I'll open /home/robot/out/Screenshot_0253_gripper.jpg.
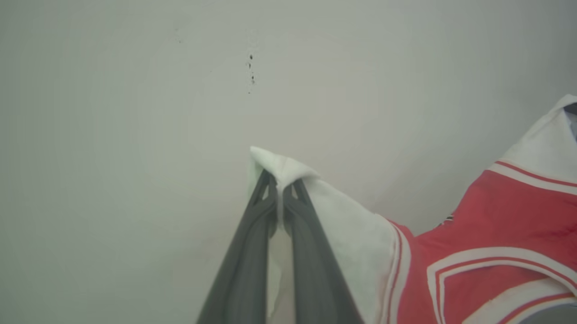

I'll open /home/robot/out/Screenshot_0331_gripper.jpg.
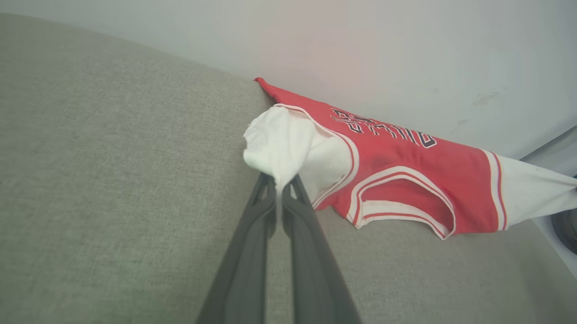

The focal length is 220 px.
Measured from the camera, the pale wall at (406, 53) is 0.537 m away.
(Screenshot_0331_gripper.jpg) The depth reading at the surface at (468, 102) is 0.661 m.
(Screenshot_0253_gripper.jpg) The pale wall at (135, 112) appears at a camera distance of 0.337 m.
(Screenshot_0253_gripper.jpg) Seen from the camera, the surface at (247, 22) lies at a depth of 0.369 m.
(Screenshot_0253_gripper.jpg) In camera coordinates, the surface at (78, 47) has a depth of 0.303 m.
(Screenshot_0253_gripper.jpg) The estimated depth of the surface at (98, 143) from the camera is 0.329 m.
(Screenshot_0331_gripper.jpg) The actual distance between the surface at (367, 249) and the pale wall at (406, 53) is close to 0.520 m.
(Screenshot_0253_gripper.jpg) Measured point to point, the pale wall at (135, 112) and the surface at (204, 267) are 0.290 m apart.
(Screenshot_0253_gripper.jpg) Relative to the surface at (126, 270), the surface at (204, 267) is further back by 0.087 m.
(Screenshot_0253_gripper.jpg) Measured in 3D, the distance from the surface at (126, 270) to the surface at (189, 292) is 0.133 m.
